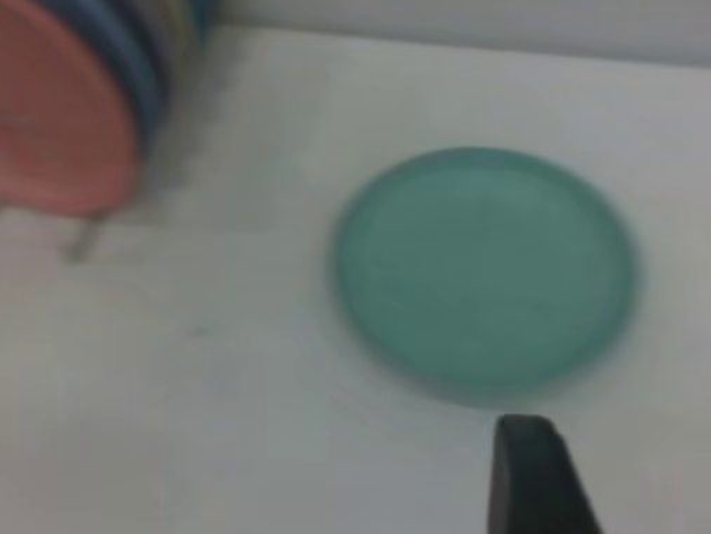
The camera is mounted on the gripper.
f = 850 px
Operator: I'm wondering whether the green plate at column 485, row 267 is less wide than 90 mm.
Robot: No
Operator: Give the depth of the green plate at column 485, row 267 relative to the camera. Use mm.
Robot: Estimated at 577 mm.
